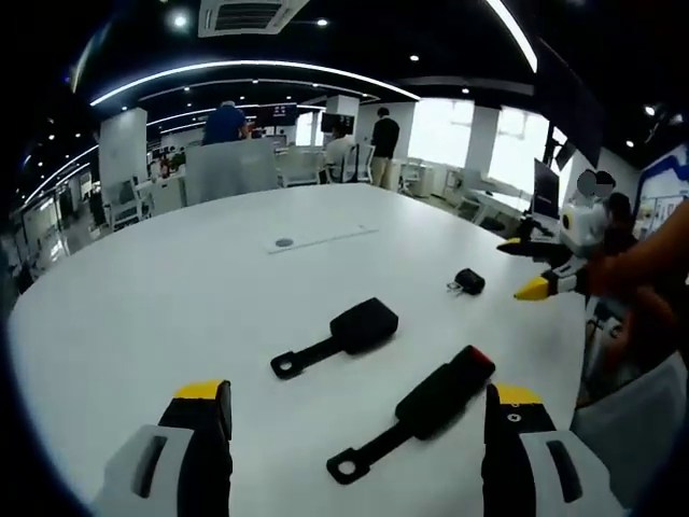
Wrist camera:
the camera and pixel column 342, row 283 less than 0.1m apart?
no
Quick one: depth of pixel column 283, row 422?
Depth: 0.17m.
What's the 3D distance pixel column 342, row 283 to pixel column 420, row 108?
~5.63m
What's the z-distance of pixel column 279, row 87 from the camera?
Maybe 4.14m.
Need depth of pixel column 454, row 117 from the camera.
Looks like 3.59m.
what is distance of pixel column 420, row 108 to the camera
It's 4.10m away.
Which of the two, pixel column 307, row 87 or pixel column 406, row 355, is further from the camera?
pixel column 307, row 87
